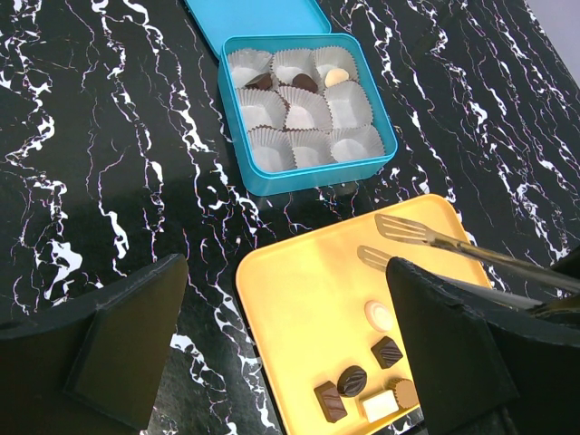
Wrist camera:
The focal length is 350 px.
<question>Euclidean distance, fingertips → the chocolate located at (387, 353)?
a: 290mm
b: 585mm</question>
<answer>a</answer>
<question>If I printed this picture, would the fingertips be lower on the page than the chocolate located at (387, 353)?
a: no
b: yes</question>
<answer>a</answer>
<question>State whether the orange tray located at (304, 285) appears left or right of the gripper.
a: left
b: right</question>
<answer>b</answer>
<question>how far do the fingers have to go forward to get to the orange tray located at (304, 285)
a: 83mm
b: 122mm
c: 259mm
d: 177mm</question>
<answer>b</answer>
